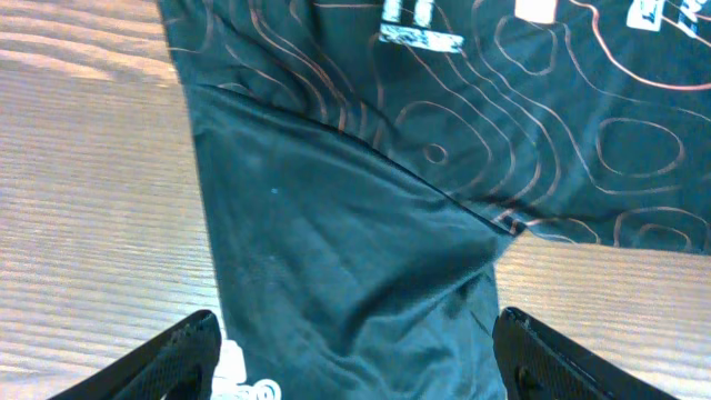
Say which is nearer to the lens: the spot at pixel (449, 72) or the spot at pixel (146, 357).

spot at pixel (146, 357)

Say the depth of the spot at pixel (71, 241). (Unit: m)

0.217

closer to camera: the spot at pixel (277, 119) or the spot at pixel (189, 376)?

spot at pixel (189, 376)

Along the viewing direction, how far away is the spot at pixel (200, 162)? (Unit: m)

0.219

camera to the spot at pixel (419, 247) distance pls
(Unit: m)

0.227

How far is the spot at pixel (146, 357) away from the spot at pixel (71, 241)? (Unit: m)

0.202

